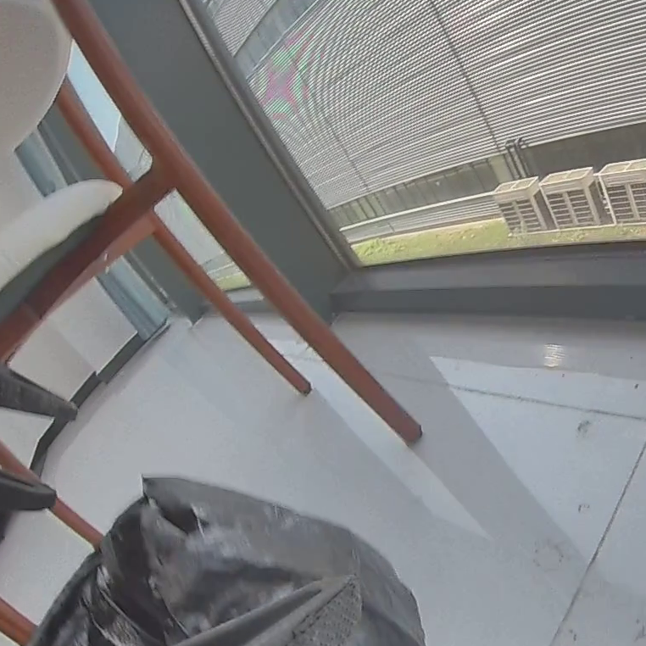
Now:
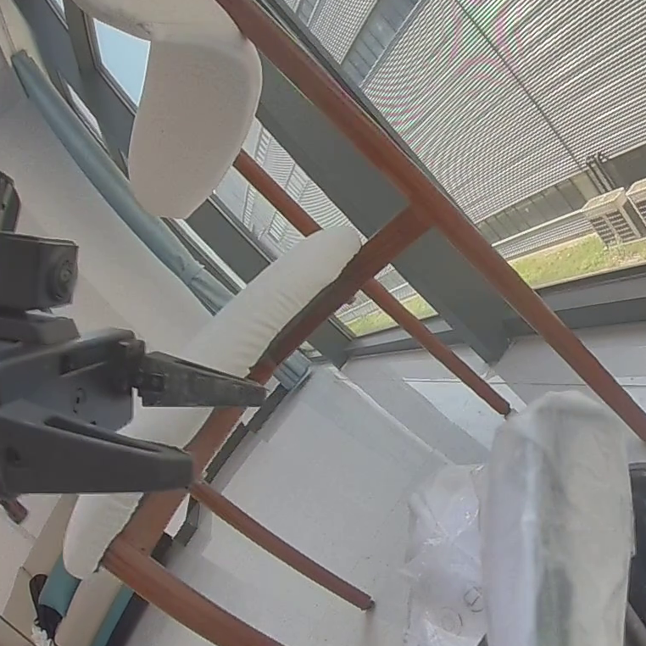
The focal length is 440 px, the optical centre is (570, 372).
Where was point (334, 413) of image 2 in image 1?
[185, 369]
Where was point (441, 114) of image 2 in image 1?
[288, 70]
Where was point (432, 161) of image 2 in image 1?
[280, 118]
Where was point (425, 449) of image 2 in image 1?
[235, 420]
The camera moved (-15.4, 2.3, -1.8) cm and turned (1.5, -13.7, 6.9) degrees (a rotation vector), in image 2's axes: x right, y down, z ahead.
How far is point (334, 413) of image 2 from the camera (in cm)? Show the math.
Same point in image 1: (185, 369)
Lens distortion: too large to triangulate
Depth ≈ 156.7 cm
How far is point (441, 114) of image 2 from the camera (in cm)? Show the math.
Same point in image 1: (288, 70)
Lens distortion: too large to triangulate
Depth ≈ 72.7 cm
